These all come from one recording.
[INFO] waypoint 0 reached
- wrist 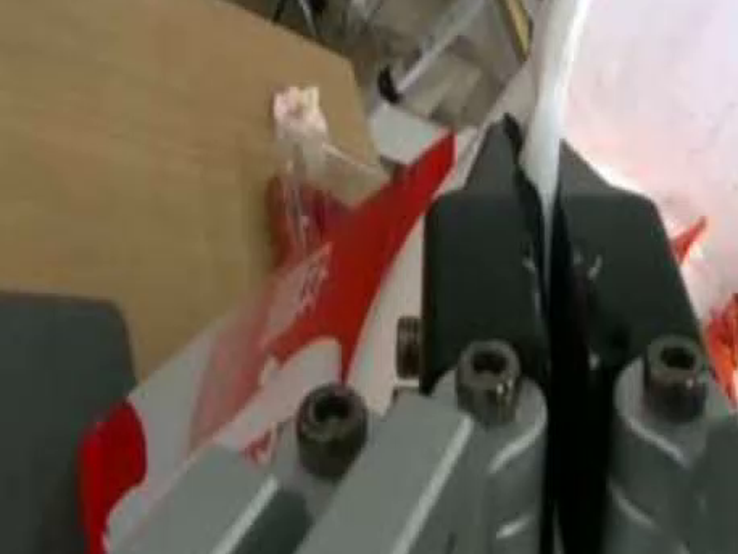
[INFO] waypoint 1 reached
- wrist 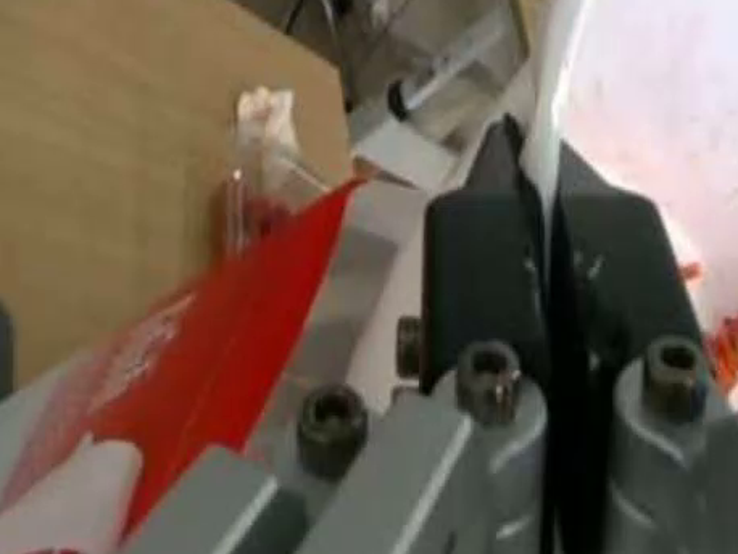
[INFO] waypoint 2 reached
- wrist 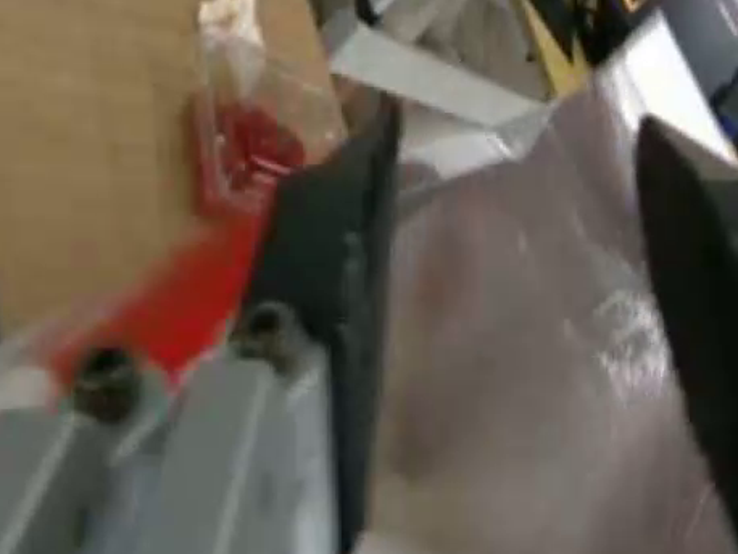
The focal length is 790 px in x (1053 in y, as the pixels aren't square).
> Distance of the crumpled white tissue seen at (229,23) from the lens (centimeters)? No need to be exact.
69
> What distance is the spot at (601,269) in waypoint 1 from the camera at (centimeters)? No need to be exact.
11
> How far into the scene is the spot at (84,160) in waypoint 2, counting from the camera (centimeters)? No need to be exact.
54
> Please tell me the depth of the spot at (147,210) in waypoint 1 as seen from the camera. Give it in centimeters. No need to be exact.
60
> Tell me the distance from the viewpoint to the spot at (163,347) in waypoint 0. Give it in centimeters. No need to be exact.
57
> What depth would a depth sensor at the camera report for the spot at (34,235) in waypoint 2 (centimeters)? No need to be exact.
49
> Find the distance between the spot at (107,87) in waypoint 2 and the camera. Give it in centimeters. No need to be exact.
58
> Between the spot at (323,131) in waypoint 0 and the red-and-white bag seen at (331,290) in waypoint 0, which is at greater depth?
spot at (323,131) in waypoint 0
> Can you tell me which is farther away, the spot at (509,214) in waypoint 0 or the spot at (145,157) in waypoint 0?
spot at (145,157) in waypoint 0
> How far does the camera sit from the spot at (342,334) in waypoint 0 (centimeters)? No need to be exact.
29
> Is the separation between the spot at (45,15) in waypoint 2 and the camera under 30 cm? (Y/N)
N
